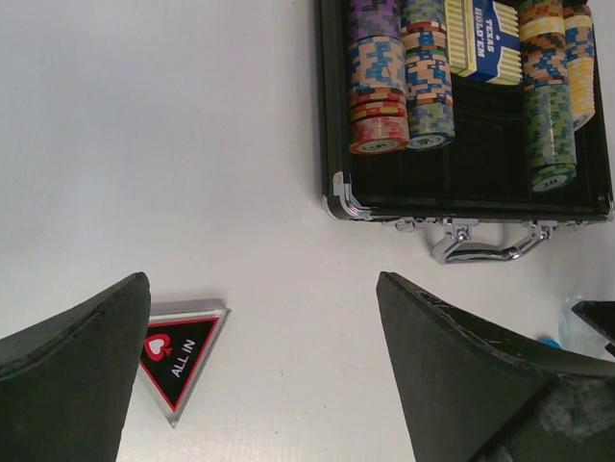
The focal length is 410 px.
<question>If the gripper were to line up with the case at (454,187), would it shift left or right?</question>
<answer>Right.</answer>
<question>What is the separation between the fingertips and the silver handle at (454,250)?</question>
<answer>23.5 centimeters.</answer>
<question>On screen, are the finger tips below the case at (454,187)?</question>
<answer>Yes.</answer>
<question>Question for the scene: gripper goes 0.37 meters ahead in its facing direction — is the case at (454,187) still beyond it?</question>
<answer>No.</answer>
